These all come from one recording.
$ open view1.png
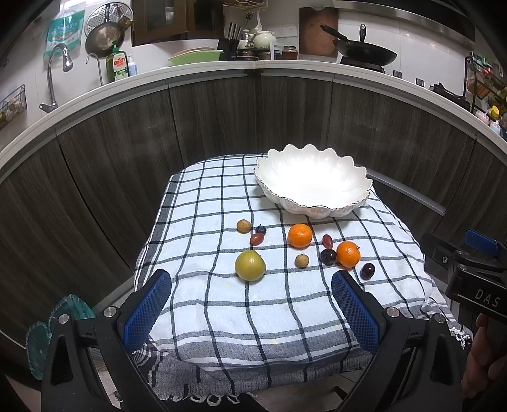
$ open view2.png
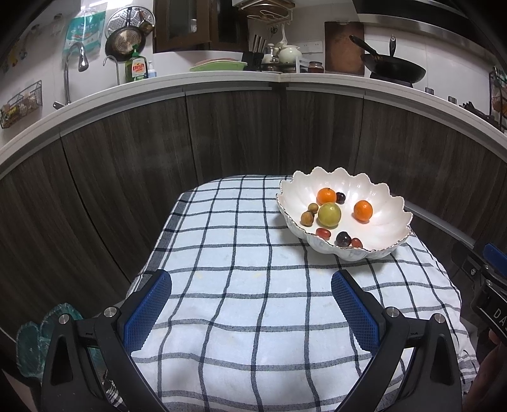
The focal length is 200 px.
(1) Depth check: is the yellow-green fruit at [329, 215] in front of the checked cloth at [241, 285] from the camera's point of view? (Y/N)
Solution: N
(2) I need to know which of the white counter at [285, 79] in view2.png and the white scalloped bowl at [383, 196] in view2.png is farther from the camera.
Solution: The white counter is more distant.
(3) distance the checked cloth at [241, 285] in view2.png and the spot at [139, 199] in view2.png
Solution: 45.5 centimetres or so.
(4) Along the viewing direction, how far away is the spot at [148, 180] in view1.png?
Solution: I'd estimate 61.6 centimetres.
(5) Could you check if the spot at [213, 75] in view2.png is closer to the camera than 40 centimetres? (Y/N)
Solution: N
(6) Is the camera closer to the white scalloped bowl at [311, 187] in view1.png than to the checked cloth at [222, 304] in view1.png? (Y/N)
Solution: N
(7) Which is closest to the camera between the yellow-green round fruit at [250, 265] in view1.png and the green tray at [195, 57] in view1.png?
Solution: The yellow-green round fruit is closest.
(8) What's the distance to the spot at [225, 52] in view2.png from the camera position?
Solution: Depth: 95.8 centimetres.
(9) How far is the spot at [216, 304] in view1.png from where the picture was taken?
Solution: The depth is 26.6 centimetres.
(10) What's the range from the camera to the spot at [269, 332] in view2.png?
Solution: About 21.3 centimetres from the camera.
